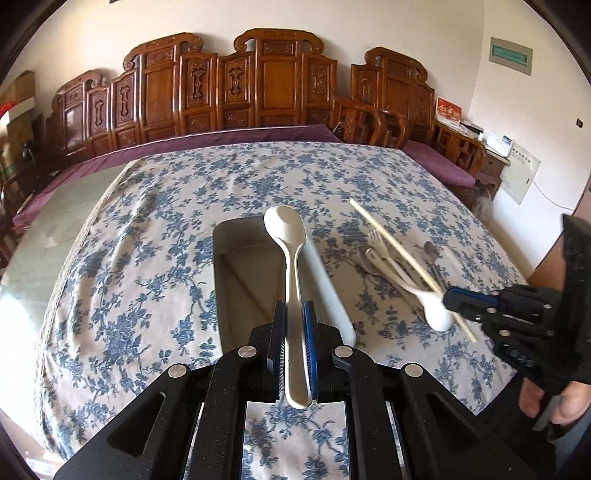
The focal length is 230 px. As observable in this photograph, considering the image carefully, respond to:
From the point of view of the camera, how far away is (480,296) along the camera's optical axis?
144 millimetres

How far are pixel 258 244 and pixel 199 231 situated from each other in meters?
0.109

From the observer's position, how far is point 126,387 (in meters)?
0.170

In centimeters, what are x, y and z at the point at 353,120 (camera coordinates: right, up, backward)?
(28.3, 63.9, -95.0)

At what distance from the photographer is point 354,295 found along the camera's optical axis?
0.294m

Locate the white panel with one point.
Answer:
[521,168]

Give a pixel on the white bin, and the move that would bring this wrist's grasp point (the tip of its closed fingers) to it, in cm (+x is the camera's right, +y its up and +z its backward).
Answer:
(331, 293), offset (3.9, -1.0, -10.5)

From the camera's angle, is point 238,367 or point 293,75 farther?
point 293,75

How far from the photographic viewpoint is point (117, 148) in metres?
0.986

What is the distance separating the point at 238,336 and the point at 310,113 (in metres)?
1.316

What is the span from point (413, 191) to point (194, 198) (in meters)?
0.529

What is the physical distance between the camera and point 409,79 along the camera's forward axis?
108.5cm

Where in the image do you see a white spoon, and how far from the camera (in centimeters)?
(291, 266), 14.4 centimeters

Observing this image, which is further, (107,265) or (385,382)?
(107,265)

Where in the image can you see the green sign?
(510, 55)

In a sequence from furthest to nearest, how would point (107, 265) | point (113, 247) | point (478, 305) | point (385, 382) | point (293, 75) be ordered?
1. point (293, 75)
2. point (113, 247)
3. point (107, 265)
4. point (478, 305)
5. point (385, 382)

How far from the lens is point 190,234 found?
1.141ft

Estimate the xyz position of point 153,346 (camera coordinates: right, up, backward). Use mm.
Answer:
(-168, -113, -214)

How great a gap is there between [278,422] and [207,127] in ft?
4.468

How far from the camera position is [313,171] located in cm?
53.4

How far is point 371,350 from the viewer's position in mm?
239

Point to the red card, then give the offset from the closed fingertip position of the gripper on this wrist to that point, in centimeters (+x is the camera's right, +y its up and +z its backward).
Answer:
(448, 110), offset (119.9, 114.1, -108.7)
